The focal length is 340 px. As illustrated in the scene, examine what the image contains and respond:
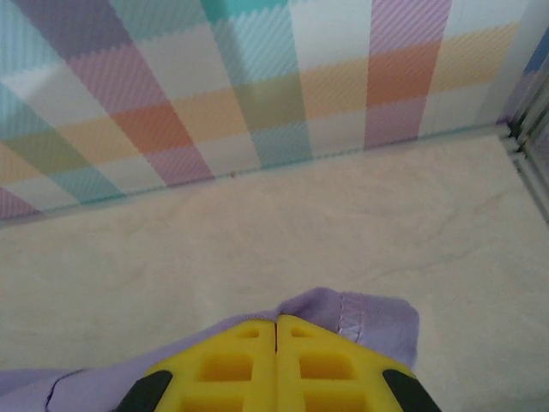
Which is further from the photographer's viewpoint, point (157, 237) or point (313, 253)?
point (157, 237)

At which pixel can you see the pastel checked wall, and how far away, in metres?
(257, 85), 0.437 metres

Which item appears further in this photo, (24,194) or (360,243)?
(24,194)

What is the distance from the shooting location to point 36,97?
421 mm

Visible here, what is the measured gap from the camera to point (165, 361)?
0.068m

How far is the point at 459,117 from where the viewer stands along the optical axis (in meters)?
0.522

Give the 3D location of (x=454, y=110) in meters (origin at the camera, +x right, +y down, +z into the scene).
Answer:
(0.279, -0.147, 0.508)

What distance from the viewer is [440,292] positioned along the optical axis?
423 mm

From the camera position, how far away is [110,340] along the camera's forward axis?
0.477 meters

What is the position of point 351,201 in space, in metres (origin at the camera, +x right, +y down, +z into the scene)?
(0.122, -0.009, 0.508)

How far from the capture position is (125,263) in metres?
0.532

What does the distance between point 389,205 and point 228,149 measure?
261mm

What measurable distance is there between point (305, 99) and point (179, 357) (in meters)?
0.440

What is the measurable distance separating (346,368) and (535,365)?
431mm

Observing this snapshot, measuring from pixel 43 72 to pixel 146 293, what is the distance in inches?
12.52

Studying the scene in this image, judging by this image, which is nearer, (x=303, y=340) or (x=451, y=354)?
(x=303, y=340)

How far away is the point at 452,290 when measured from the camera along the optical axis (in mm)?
421

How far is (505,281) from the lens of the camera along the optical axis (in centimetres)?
41.4
